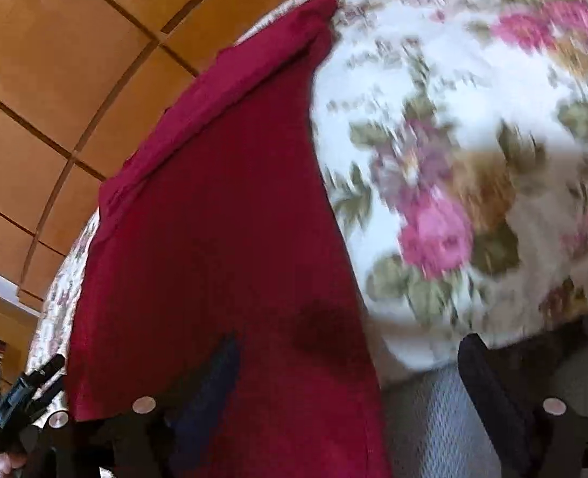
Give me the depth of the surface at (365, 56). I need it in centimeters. about 19.8 cm
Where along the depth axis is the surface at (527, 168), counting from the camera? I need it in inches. about 4.5 in
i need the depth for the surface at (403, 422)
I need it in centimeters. about 15.1 cm
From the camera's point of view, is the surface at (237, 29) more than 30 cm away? yes
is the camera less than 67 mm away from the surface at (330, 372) no
